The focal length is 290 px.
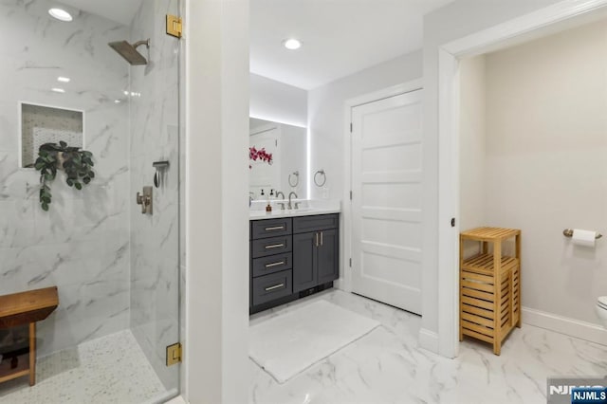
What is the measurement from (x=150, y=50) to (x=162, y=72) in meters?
0.21

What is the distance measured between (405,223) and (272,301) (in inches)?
61.1

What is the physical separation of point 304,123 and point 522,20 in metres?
2.43

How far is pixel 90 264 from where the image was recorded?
6.67 ft

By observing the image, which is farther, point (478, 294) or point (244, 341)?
point (478, 294)

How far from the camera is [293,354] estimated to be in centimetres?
207

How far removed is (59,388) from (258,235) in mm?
1573

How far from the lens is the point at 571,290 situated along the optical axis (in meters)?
2.35

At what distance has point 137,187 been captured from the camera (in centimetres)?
199

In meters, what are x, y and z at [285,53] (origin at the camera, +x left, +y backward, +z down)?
(0.18, -2.79, -1.43)

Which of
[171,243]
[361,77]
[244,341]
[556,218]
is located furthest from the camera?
[361,77]

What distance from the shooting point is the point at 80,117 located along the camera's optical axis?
1934mm

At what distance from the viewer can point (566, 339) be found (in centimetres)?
226

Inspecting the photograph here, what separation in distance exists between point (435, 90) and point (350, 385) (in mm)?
2038

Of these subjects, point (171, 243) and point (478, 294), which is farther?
point (478, 294)

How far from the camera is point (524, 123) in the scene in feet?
8.44

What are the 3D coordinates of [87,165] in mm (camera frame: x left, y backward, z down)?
(1470, -1974, -249)

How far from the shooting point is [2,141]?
1683 mm

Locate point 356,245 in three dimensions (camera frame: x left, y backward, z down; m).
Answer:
(-0.61, -3.34, 0.50)

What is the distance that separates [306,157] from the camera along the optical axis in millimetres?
3771

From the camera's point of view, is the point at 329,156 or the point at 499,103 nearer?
the point at 499,103

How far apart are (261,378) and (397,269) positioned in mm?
1726

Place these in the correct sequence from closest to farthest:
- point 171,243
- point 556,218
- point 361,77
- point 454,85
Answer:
point 171,243
point 454,85
point 556,218
point 361,77
